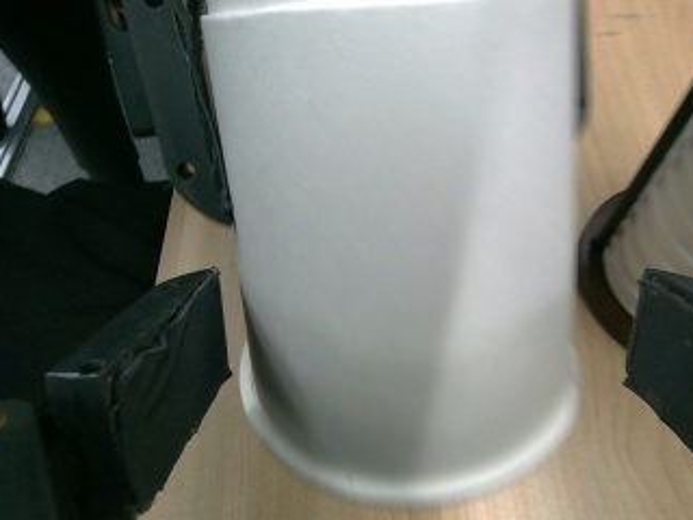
Where along the depth axis is the point at 37,202, counting from the camera, in m?
0.271
quick q: the point at 453,59 under 0.04 m from the cam? Answer yes or no.
No
What's the distance to the point at 471,146 from the camera position, in m?
0.075
Tell me the distance between the camera and the point at 406,50. In m, please.
0.071
